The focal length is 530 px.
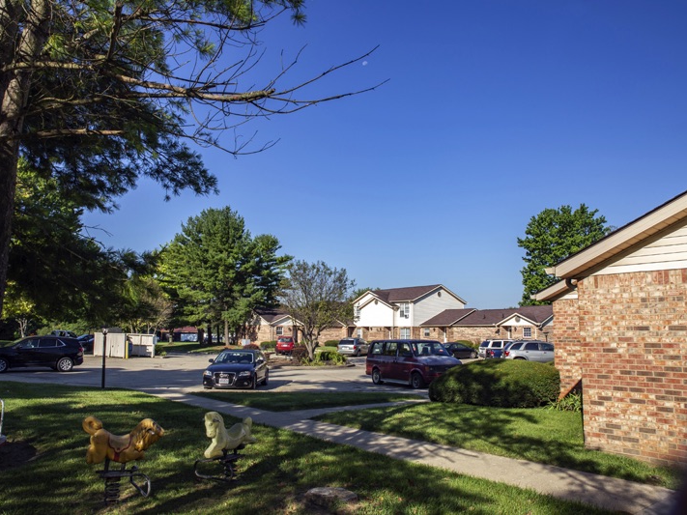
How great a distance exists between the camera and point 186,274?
202 ft

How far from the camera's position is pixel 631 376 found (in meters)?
8.14

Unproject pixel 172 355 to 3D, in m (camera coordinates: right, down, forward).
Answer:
(-15.47, 8.83, 48.07)

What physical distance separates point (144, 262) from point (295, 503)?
415 centimetres

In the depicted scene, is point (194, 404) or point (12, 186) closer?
point (12, 186)

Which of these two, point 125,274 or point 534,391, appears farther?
point 534,391

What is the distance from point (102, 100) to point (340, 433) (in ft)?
23.8

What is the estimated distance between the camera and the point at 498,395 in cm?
1328

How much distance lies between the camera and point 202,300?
61.5m

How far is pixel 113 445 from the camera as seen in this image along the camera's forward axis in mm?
6003

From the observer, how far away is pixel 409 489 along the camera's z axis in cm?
640

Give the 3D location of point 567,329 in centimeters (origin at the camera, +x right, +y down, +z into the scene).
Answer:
(575, 184, 1378)

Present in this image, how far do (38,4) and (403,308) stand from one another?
5545cm

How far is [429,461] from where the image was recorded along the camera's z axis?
7901mm

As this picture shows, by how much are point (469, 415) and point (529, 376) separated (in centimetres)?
278

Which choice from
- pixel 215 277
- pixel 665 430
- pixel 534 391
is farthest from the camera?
pixel 215 277

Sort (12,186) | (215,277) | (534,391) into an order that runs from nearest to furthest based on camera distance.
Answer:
(12,186)
(534,391)
(215,277)

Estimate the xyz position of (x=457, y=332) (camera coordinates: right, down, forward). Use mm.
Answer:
(11814, 7829, 55573)

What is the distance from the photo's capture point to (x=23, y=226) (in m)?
7.64

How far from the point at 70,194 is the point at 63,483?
13.6 feet

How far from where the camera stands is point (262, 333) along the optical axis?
65429mm

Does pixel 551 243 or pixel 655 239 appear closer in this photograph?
pixel 655 239

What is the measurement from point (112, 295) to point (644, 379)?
7.97 m
